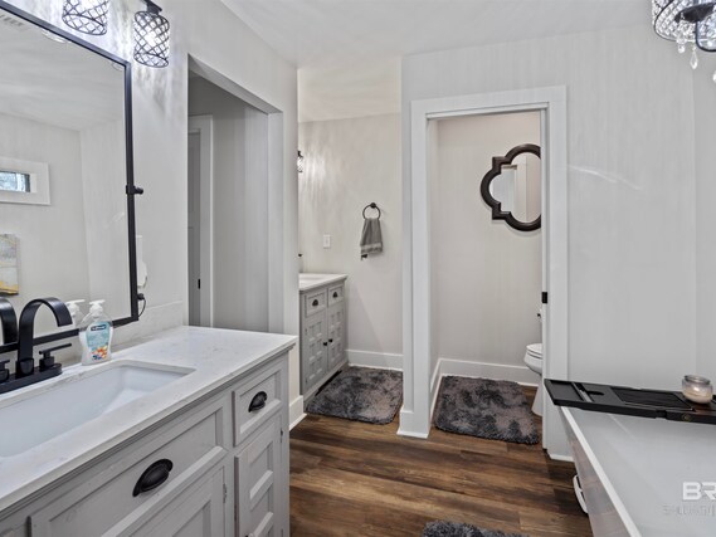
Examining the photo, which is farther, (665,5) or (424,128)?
(424,128)

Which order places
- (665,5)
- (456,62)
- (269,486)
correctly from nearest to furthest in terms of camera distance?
(665,5)
(269,486)
(456,62)

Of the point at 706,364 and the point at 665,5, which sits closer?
the point at 665,5

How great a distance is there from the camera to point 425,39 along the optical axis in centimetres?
225

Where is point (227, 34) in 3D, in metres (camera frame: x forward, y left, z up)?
(1.98, 0.66, 1.18)

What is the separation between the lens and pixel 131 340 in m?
1.46

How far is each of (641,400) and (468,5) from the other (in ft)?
6.48

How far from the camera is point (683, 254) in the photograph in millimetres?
2040

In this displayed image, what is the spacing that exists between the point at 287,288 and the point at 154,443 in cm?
171

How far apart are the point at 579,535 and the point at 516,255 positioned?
216 centimetres

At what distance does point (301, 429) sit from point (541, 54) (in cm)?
274

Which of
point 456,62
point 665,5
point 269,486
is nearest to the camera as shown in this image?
point 665,5

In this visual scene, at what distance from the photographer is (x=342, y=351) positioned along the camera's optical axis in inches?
147

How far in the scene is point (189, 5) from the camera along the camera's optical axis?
1.72 m

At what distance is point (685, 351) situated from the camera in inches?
81.1

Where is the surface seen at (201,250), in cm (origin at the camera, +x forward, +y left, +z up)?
(268, 107, 12)

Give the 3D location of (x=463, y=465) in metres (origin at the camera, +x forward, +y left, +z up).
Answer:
(2.18, -0.60, -1.11)

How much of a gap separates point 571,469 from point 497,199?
6.95ft

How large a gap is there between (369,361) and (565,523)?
2267 millimetres

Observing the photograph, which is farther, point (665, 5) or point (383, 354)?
point (383, 354)

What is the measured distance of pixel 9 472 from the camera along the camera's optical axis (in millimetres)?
653

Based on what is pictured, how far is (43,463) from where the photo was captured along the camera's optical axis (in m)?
0.68

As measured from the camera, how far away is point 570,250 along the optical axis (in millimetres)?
2201
